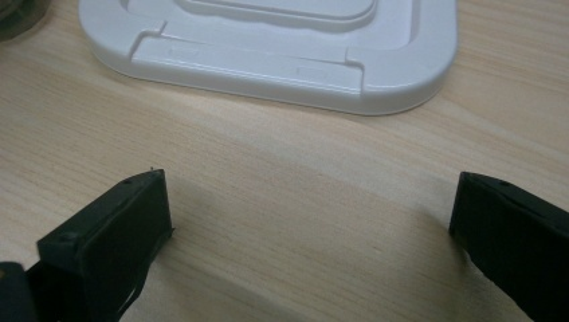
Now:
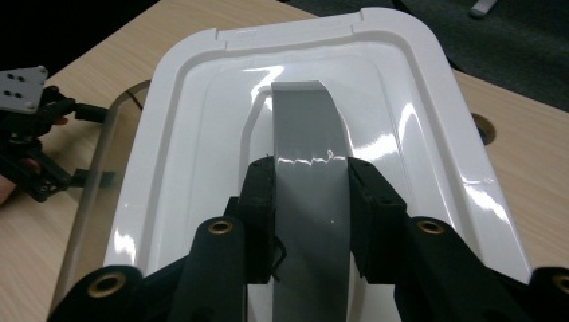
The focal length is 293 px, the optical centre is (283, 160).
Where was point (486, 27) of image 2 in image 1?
out of view
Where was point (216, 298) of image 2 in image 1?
on the gripper
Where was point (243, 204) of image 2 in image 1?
on the gripper
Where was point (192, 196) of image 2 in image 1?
out of view
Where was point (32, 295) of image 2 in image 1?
out of view
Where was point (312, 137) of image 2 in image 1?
out of view
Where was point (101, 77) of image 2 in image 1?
out of view
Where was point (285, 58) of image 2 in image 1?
out of view
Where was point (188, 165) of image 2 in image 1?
out of view
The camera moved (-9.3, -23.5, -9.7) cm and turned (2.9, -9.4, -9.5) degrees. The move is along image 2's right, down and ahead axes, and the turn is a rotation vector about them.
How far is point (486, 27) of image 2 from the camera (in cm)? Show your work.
In image 1: out of view, so can't triangulate
Depth ≈ 137.1 cm
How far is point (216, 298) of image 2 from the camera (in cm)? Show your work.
In image 1: it moves with the camera, so can't triangulate
Depth ≈ 5.0 cm
